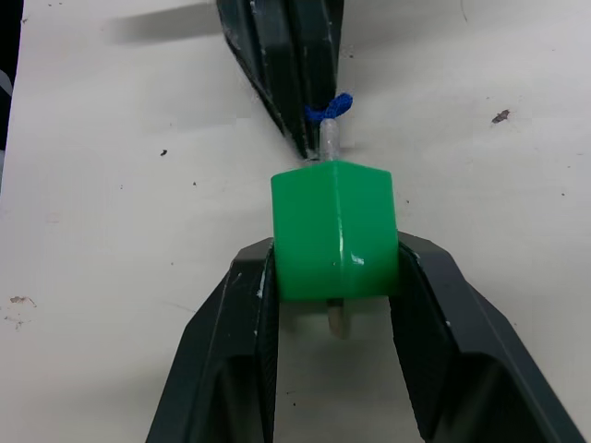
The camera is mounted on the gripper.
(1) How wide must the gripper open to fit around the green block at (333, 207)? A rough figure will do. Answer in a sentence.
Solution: Measured across, the green block at (333, 207) comes to 0.03 m.
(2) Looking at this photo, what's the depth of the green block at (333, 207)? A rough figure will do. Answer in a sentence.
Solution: Looking through the camera, the green block at (333, 207) is about 0.08 m away.
